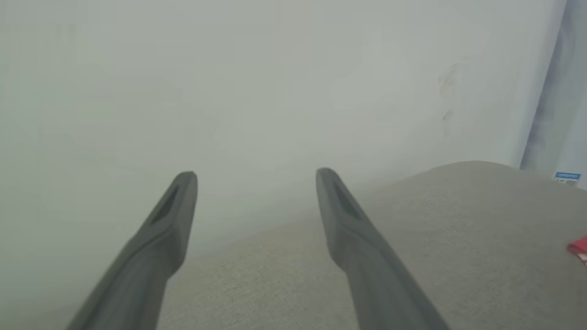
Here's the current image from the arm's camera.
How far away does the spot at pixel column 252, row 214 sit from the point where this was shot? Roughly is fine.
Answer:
About 54 cm from the camera.
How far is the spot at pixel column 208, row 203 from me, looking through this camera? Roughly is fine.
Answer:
It's 49 cm away.
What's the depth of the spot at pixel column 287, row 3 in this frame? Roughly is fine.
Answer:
About 45 cm from the camera.
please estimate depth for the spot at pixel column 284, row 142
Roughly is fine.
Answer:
It's roughly 53 cm from the lens.
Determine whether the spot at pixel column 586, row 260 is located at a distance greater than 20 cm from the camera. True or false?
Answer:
True.
